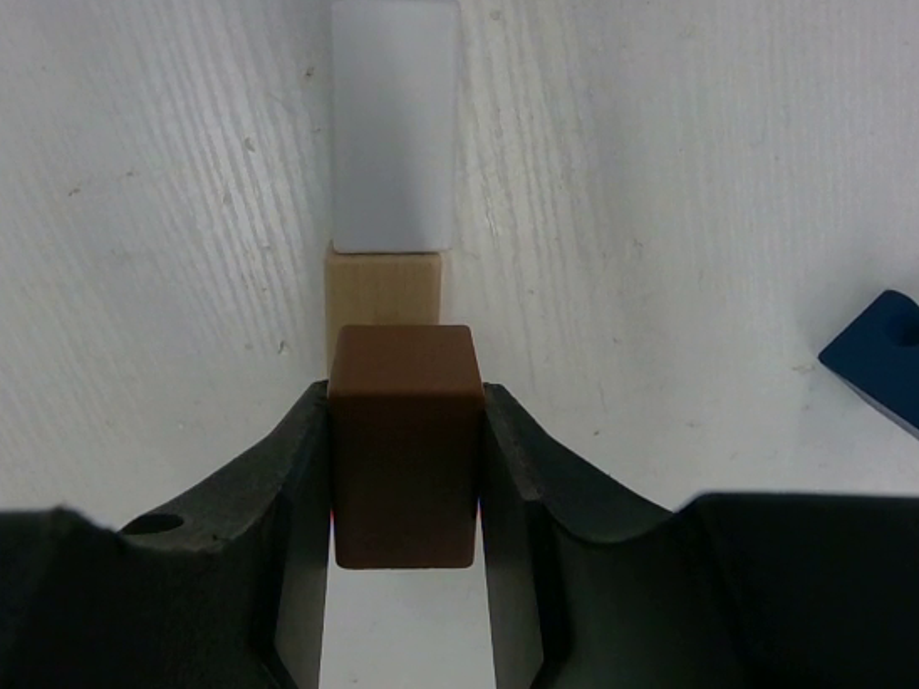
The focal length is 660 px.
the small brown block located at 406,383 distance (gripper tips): 2.4 cm
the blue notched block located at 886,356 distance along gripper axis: 2.6 cm
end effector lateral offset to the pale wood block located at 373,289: 1.0 cm to the left
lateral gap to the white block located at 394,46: 0.4 cm to the left
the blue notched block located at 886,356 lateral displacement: 13.6 cm to the right
